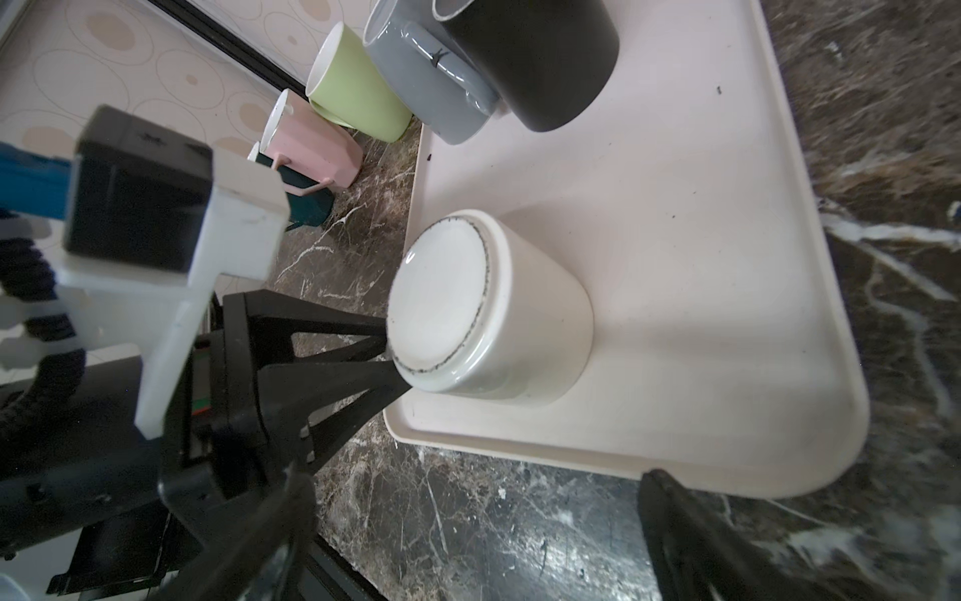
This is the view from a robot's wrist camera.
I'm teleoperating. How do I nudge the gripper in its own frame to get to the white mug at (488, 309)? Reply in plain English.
About 0.2 inches right, 1.0 inches up and 2.1 inches forward.
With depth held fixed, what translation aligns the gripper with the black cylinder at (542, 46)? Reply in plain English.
Just 1.5 inches right and 4.8 inches up.
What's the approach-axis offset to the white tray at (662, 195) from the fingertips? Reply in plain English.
Approx. 4.7 inches.
